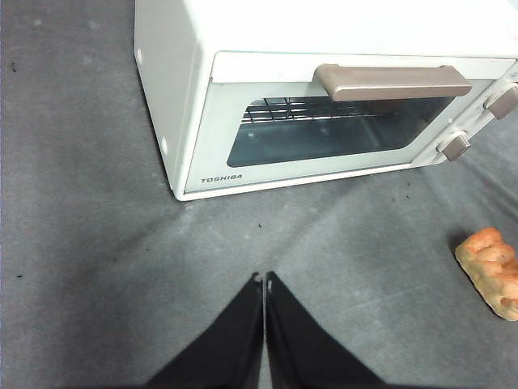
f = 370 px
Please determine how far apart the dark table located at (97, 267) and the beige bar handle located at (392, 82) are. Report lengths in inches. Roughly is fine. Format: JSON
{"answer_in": 11}
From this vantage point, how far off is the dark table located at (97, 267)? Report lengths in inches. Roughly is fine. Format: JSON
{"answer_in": 13}
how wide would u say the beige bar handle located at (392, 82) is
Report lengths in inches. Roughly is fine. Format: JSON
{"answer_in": 1}
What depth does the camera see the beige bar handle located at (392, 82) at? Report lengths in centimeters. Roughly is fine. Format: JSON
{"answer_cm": 27}
